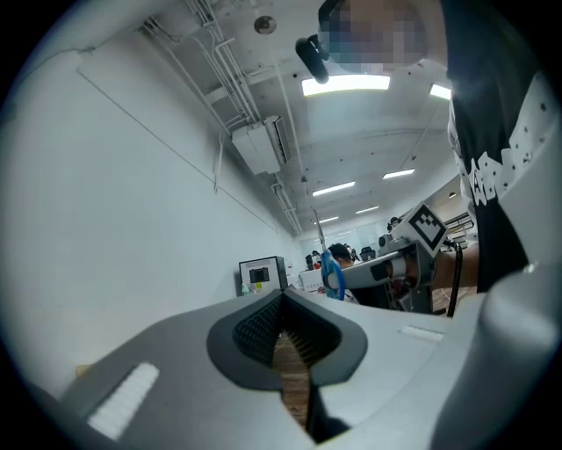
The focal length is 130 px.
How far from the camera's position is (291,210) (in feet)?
13.95

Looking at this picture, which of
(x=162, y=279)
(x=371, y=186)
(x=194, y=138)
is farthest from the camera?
(x=371, y=186)

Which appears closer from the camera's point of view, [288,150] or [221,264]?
[221,264]

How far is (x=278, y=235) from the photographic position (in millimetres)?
4032

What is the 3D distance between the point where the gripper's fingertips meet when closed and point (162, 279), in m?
0.93

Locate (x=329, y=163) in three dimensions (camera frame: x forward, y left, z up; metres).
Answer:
(3.564, -1.438, 1.780)

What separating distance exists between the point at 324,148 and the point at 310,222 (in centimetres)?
353.6

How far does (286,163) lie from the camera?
10.989 ft

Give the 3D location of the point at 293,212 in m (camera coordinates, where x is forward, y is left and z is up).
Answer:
(4.542, -0.450, 0.423)

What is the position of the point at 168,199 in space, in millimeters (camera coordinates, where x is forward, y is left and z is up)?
(799, 831, 188)

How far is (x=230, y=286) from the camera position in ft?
4.07

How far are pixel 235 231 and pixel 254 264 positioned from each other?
0.56 metres

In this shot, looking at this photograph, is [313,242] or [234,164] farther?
[313,242]

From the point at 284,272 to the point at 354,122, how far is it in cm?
317.9

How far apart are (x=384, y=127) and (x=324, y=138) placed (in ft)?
5.08

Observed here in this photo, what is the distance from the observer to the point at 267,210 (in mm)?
3548

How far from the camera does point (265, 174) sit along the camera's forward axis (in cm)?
357.1

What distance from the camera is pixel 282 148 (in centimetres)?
206.9

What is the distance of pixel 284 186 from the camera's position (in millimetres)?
3181

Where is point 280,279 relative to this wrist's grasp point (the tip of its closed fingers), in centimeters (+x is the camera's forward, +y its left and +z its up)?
(110.3, 0.9, -46.9)

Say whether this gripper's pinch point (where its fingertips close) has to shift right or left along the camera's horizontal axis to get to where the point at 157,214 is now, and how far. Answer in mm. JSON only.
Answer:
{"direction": "left", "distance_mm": 825}

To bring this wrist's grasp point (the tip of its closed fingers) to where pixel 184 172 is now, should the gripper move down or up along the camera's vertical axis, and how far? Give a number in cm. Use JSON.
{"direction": "up", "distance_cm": 52.3}

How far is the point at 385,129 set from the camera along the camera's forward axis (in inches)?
89.92

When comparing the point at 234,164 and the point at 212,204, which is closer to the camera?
the point at 212,204

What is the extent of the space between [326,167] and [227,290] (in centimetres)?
394.4

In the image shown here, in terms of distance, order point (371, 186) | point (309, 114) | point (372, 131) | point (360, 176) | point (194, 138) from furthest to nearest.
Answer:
point (371, 186) > point (360, 176) > point (372, 131) > point (309, 114) > point (194, 138)

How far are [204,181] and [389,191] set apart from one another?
697.0 cm
